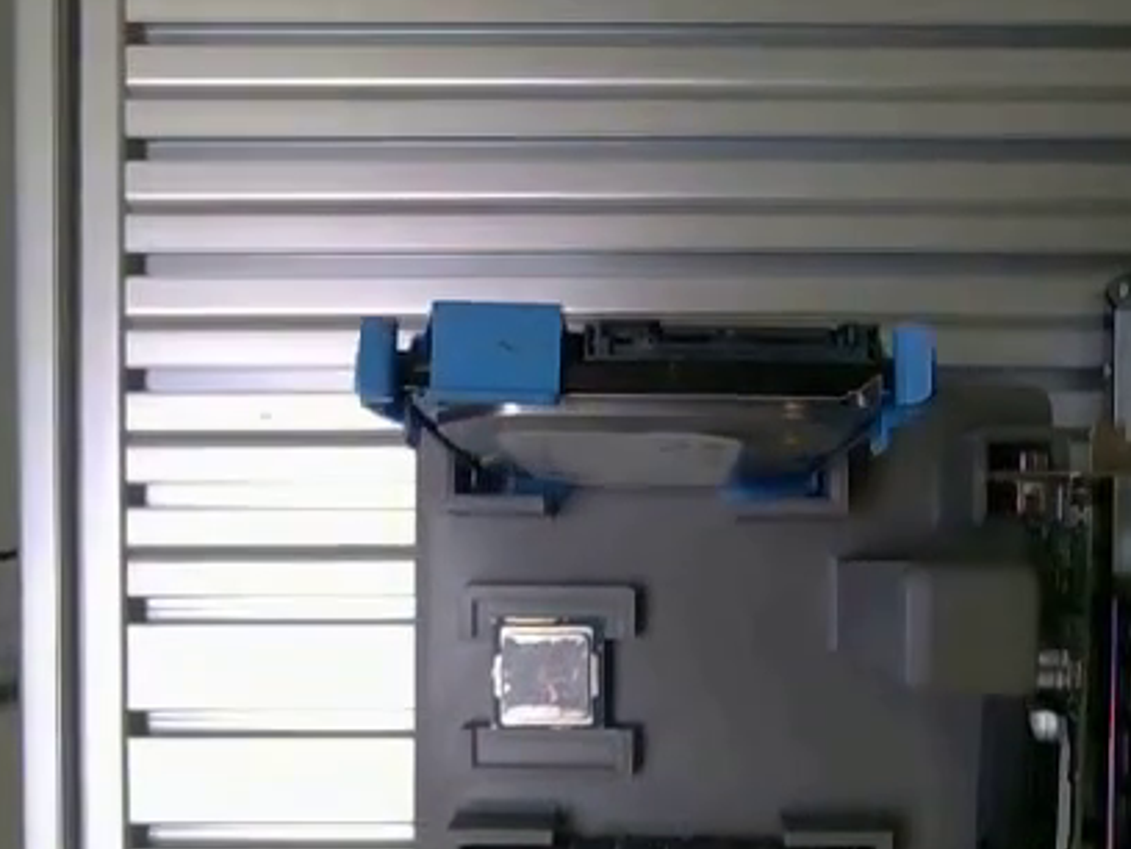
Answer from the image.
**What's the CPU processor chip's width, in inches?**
That'd be about 1.3 in.

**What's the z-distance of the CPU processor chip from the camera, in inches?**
Depth: 14.1 in.

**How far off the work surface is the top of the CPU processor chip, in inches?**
It reaches 0.8 in.

